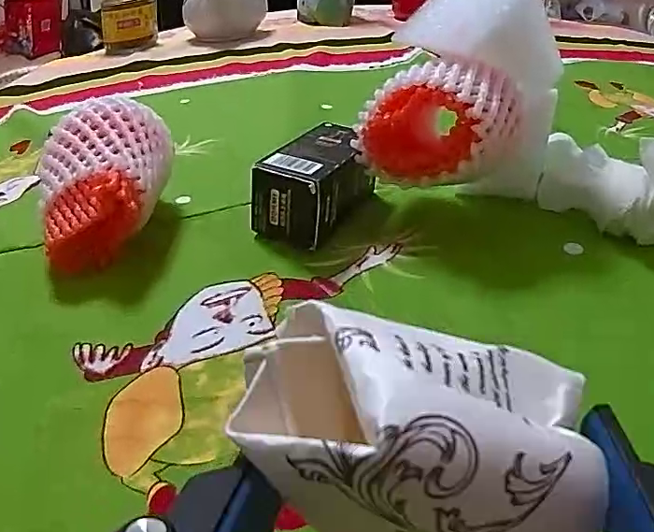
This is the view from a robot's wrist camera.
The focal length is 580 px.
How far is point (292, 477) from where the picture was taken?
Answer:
9.3 centimetres
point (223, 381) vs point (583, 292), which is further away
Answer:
point (583, 292)
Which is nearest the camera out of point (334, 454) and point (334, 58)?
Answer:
point (334, 454)
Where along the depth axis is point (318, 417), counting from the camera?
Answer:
9.7 centimetres
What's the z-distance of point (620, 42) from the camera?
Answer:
83.6 centimetres
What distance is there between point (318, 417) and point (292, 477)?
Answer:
1.1 centimetres
